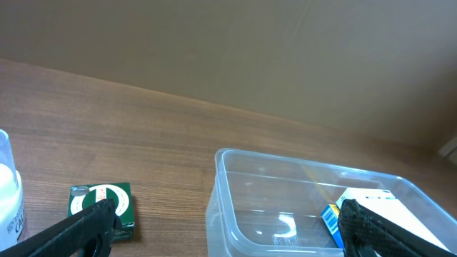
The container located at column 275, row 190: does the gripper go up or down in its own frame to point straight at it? Move the gripper down.
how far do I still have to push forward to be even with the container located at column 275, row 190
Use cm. About 18.6cm along the axis.
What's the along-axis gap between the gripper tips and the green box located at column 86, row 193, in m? About 0.126m, forward only.
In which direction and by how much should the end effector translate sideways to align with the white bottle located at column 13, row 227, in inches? 5.7in left, roughly.
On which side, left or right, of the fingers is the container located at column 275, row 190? Pretty sure it's right.
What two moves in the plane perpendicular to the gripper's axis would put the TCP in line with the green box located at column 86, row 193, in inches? It's 6.2in left and 4.1in down.
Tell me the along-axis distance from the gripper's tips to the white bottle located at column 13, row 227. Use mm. The white bottle located at column 13, row 227 is 38mm ahead.
